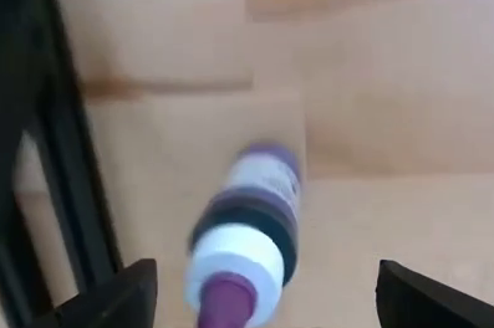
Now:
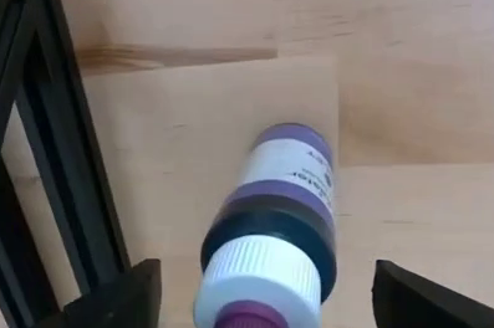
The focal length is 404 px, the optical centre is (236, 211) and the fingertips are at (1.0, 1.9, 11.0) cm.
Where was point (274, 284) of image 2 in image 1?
[247, 261]
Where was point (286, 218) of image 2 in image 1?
[258, 213]
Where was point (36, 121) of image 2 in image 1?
[48, 144]
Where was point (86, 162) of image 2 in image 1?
[89, 178]
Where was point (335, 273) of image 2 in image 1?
[296, 260]
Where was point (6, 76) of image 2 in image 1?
[27, 105]
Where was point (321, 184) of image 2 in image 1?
[288, 191]
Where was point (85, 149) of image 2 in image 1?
[88, 167]
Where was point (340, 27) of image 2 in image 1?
[305, 64]
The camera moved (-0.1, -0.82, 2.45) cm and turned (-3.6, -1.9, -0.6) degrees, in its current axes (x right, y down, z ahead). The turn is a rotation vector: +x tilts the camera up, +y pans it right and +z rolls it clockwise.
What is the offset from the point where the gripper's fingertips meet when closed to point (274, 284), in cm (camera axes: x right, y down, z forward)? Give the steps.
Same point in image 1: (247, 261)
Lens distortion: small
With the camera's turn undone = (247, 261) rotated by (3.6, 1.9, 0.6) degrees = (260, 236)
Disparity in y = 236 − 284 = -48 px
Pixels from centre = 236 − 211 = 25 px
Depth = (focal length × move down − pixels from centre × move ahead) / disparity = (404 × (-0.82) − 25 × 2.45) / (-48) = (-331.28 − 61.25) / (-48) = -392.53 / (-48) = 8.2 cm
Right of the camera = (x − centre x) × depth / focal length = (274 − 236) × 8.2 / 404 = 0.8 cm
Down from the camera = (y − centre y) × depth / focal length = (284 − 211) × 8.2 / 404 = 1.5 cm
Offset = (right, down, depth) − fingertips = (0.8, 1.5, 8.2) − (1.0, 1.9, 11.0) = (-0.2, -0.4, -2.8) cm
Between the fingers? maybe
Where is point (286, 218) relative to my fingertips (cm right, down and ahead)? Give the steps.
Same point in image 1: (258, 213)
Lens distortion: small
With the camera's turn undone = (258, 213) rotated by (3.6, 1.9, 0.6) degrees = (272, 188)
Disparity in y = 188 − 218 = -30 px
Pixels from centre = 188 − 211 = -23 px
Depth = (focal length × move down − pixels from centre × move ahead) / disparity = (404 × (-0.82) − (-23) × 2.45) / (-30) = (-331.28 − (-56.35)) / (-30) = -274.93 / (-30) = 9.2 cm
Right of the camera = (x − centre x) × depth / focal length = (286 − 236) × 9.2 / 404 = 1.1 cm
Down from the camera = (y − centre y) × depth / focal length = (218 − 211) × 9.2 / 404 = 0.2 cm
Offset = (right, down, depth) − fingertips = (1.1, 0.2, 9.2) − (1.0, 1.9, 11.0) = (0.1, -1.7, -1.8) cm
Between the fingers? no
